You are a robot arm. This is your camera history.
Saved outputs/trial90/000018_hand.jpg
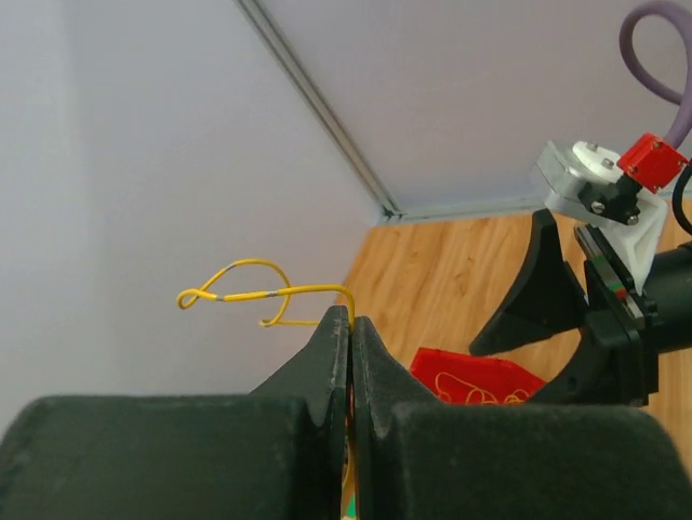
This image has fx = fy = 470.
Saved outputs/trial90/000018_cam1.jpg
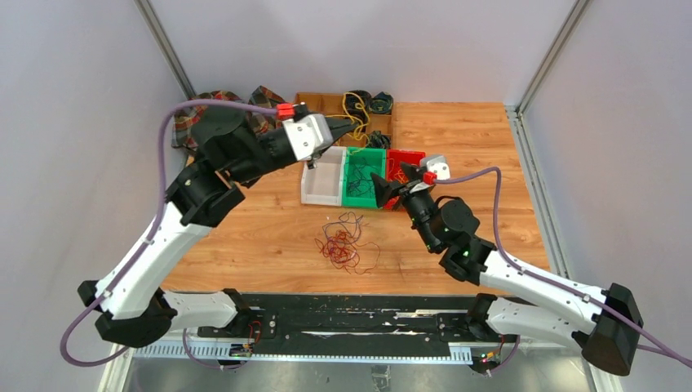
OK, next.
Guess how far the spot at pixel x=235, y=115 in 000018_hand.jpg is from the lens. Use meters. 0.794 m
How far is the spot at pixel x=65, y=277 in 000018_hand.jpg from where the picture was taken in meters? 0.594 m
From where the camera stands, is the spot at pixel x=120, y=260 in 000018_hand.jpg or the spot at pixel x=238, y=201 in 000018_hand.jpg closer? the spot at pixel x=120, y=260 in 000018_hand.jpg
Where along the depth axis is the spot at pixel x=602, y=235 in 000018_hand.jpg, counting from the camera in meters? 0.260 m
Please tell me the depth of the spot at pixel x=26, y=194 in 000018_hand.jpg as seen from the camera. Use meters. 0.563 m
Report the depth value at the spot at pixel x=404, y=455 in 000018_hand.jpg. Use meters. 0.033 m
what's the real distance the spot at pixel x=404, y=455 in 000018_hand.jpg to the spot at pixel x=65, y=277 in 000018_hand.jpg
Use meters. 0.666 m
